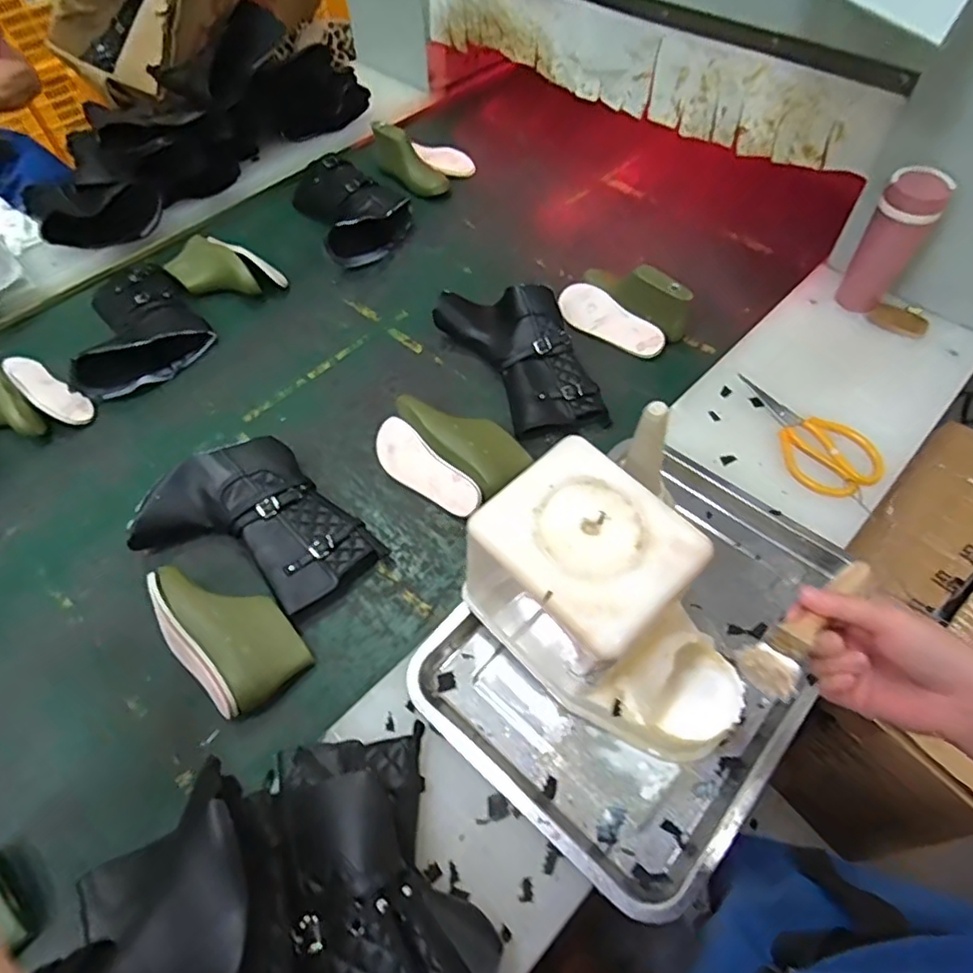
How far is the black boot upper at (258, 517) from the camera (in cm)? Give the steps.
Edge pixels: (180, 463), (319, 602)
Actual span across the line of sight ≈ 22.3 cm
Apparent span = √((319 - 180)² + (602 - 463)²) = 197 px
Focal length ≈ 600 px
Depth = focal length · actual span / apparent span = 600 · 22.3 / 197 = 67.9 cm
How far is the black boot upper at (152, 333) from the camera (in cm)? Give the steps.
Edge pixels: (70, 379), (187, 296)
Actual span across the line of sight ≈ 21.2 cm
Apparent span = √((187 - 70)² + (379 - 296)²) = 143 px
Depth = focal length · actual span / apparent span = 600 · 21.2 / 143 = 89.0 cm
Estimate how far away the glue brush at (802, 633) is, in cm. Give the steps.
Edge pixels: (740, 674), (871, 571)
Actual span across the line of sight ≈ 10.6 cm
Apparent span = √((871 - 740)² + (674 - 571)²) = 167 px
Depth = focal length · actual span / apparent span = 600 · 10.6 / 167 = 38.1 cm
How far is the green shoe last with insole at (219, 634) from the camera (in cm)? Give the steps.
Edge pixels: (159, 566), (268, 702)
Actual span across the line of sight ≈ 18.0 cm
Apparent span = √((268 - 159)² + (702 - 566)²) = 174 px
Depth = focal length · actual span / apparent span = 600 · 18.0 / 174 = 62.1 cm
